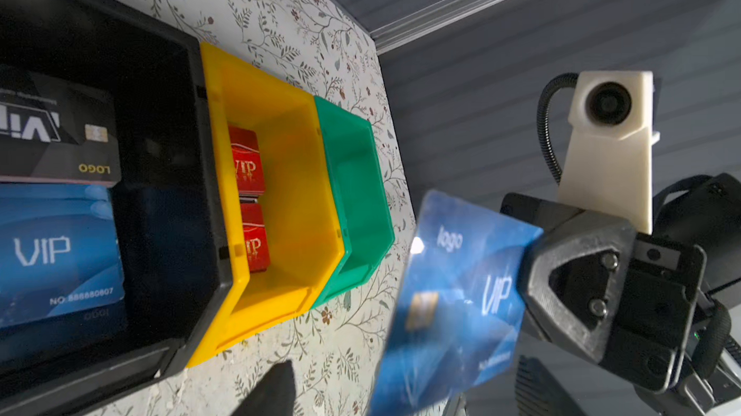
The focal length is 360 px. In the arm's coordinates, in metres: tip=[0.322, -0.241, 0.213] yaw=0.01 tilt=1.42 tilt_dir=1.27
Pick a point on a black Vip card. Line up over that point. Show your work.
Black Vip card: at (7, 136)
Where the gripper would land: (400, 383)
Gap right in the picture ≈ -0.074 m
Gap up in the picture ≈ 0.104 m
Picture right, in the arm's axes = (cos(yaw), sin(yaw)) = (cos(0.01), sin(0.01)) = (1.000, 0.010)
Picture up, in the arm's axes = (-sin(yaw), cos(yaw)) = (-0.010, 1.000)
Move = gap right · picture right + gap up · picture up = -0.074 · (1.000, 0.010) + 0.104 · (-0.010, 1.000) = (-0.075, 0.103) m
Goal = tip + move = (0.322, -0.241) + (-0.075, 0.103) = (0.247, -0.138) m
Length of the move = √((-0.075)² + 0.103²) = 0.127 m
Already lined up (within 0.02 m)? 0.127 ≥ 0.02, so no
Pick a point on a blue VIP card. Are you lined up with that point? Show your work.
Blue VIP card: at (450, 310)
Where the gripper would land: (400, 383)
Gap right in the picture ≈ -0.005 m (as if seen from straight overhead; perspective puts the point's pixel right of the landing spot)
Gap up in the picture ≈ 0.014 m
Picture right, in the arm's axes = (cos(yaw), sin(yaw)) = (cos(0.01), sin(0.01)) = (1.000, 0.010)
Picture up, in the arm's axes = (-sin(yaw), cos(yaw)) = (-0.010, 1.000)
Move = gap right · picture right + gap up · picture up = -0.005 · (1.000, 0.010) + 0.014 · (-0.010, 1.000) = (-0.005, 0.014) m
Goal = tip + move = (0.322, -0.241) + (-0.005, 0.014) = (0.317, -0.227) m
Length of the move = √((-0.005)² + 0.014²) = 0.015 m
Lined up (within 0.02 m)? 0.015 < 0.02, so yes
